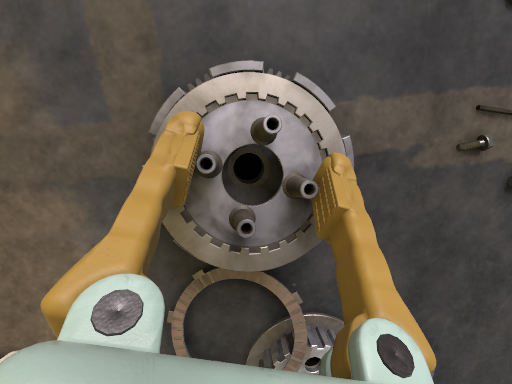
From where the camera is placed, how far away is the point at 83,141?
0.18m

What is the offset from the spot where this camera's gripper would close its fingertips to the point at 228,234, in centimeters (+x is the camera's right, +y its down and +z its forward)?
(-1.8, 4.2, 1.5)

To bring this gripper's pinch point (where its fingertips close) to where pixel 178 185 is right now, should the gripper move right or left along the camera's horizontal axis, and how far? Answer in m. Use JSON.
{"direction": "left", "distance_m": 0.033}

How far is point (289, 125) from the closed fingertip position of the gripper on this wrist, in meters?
0.03

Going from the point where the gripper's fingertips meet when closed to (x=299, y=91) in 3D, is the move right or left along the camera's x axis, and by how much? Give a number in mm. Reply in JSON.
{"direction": "right", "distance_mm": 22}

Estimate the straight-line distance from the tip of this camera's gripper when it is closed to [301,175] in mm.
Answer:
31

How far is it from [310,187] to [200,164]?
5.7cm

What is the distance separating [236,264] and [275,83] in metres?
0.10

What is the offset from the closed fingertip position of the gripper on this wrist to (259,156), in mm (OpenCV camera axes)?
(0, -8, 45)

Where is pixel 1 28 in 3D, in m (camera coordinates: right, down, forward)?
(-0.161, -0.104, 0.162)

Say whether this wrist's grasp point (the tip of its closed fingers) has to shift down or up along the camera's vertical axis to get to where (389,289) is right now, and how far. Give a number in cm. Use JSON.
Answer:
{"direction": "down", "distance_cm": 4.7}

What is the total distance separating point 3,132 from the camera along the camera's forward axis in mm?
176

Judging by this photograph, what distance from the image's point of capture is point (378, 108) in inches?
7.69

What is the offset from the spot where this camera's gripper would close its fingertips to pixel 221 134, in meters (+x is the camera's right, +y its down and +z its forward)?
(-0.022, -0.015, 0.009)

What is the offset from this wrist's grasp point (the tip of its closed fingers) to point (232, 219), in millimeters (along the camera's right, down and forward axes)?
(-16, 33, 11)

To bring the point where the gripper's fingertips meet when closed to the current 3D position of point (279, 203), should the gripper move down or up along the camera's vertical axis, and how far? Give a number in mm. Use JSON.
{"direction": "down", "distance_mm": 24}

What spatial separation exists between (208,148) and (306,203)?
0.216 feet

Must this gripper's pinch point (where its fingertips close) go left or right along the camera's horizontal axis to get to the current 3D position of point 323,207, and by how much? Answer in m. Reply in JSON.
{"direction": "right", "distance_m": 0.029}

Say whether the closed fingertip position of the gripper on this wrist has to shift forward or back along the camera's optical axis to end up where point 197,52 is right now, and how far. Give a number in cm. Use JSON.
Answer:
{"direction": "forward", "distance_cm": 4.1}

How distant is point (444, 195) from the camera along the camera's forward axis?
0.22 m
